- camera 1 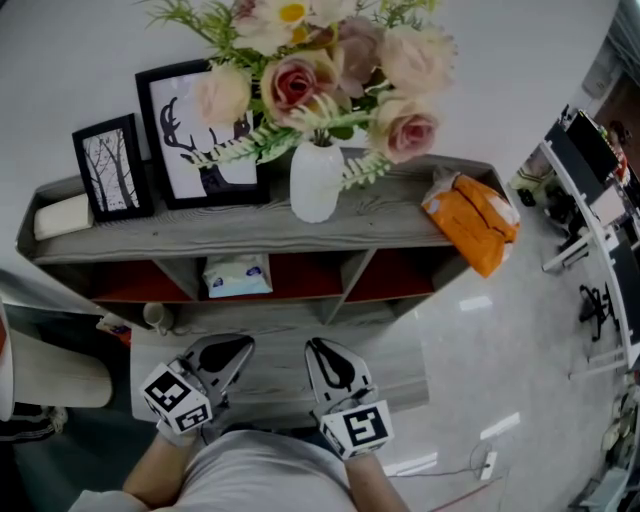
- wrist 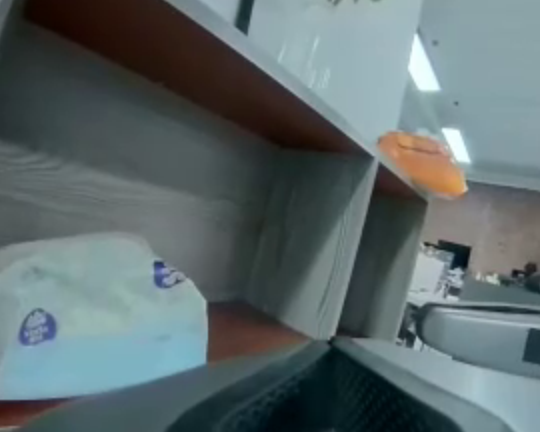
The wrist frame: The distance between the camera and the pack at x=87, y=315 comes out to 15.6 cm.
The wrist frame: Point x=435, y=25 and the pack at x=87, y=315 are 267.6 cm apart.
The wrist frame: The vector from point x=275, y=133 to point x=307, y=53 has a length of 9.0 cm.
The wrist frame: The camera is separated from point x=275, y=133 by 31.4 cm.
